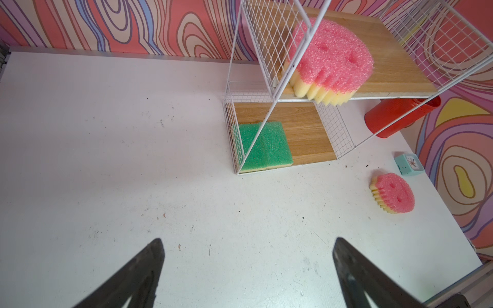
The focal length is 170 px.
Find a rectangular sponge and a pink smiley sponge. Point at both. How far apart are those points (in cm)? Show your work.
Rectangular sponge: pixel (269, 155), depth ≈ 41.3 cm
Pink smiley sponge: pixel (391, 189), depth ≈ 45.2 cm
Gap in the image plane ≈ 33.6 cm
Depth gap = 45.2 - 41.3 = 3.9 cm
Straight-line distance = √(gap in the image plane² + depth gap²) = √(33.6² + 3.9²) = 33.8 cm
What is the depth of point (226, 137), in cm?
44.1
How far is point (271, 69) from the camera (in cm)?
21.1
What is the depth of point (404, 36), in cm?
64.4
